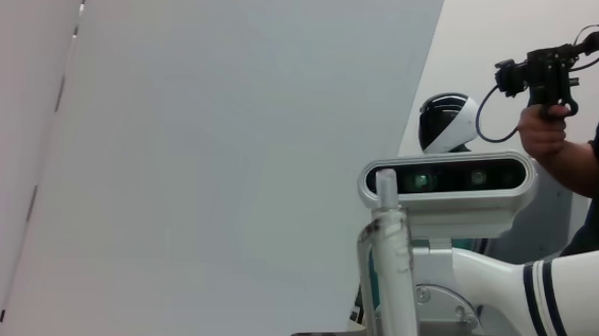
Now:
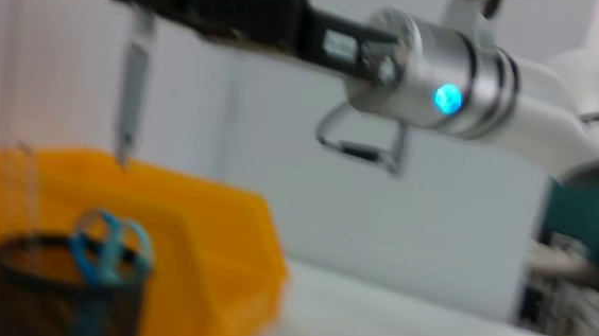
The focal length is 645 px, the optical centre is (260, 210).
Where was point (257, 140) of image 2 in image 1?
[58, 243]
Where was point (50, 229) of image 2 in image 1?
out of view
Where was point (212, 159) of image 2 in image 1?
[2, 264]
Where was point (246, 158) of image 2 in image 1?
[44, 262]
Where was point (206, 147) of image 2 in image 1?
out of view
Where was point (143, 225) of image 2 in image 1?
out of view
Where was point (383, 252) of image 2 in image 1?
out of view
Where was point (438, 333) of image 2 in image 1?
out of view
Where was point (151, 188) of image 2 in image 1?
out of view
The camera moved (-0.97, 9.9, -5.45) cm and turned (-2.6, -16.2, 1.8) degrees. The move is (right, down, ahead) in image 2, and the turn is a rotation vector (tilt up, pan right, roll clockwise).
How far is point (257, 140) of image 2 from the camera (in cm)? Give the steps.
Match in image 1: (58, 243)
Lens distortion: small
Corrected for the turn = (58, 243) rotated by (2.6, 16.2, -1.8) degrees = (247, 216)
Shift in y = 216 - 140 = 76 px
Pixels from centre = 216 - 210 = 6 px
Depth = (focal length * move down - pixels from centre * move ahead) / shift = (645 * 9.9 - 6 * (-5.45)) / 76 = (6385.5 - (-32.7)) / 76 = 6418.2 / 76 = 84.5 cm
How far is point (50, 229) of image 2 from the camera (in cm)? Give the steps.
Match in image 1: out of view, so can't triangulate
Depth by eye: about 46.2 cm
